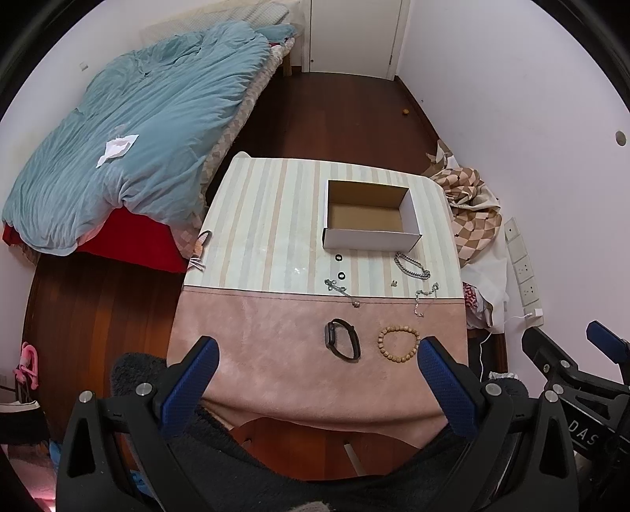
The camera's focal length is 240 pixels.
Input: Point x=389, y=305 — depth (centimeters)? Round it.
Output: Approximately 43 cm
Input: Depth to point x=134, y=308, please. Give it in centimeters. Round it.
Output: Approximately 82 cm
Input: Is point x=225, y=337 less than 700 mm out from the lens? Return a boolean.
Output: True
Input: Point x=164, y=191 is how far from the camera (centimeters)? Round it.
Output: Approximately 43 cm
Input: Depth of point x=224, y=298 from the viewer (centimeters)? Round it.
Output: Approximately 42 cm
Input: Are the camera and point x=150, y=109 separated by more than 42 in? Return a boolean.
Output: False
